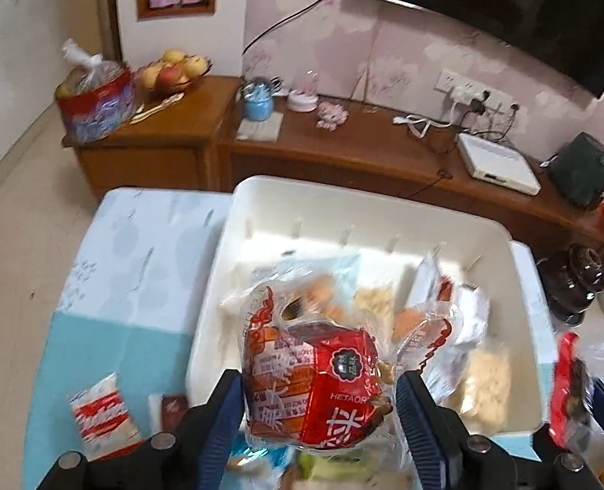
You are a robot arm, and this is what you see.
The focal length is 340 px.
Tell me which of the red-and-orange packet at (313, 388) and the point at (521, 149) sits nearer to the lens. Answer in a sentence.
Between the red-and-orange packet at (313, 388) and the point at (521, 149), the lens is nearest to the red-and-orange packet at (313, 388).

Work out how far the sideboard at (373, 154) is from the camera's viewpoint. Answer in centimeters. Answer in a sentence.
By my estimate, the sideboard at (373, 154) is 104.4 centimeters from the camera.

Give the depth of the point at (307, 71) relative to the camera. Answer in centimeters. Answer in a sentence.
Along the camera's viewing axis, the point at (307, 71) is 116.3 centimeters out.

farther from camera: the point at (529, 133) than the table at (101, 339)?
Yep

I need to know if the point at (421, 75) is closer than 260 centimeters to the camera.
Yep

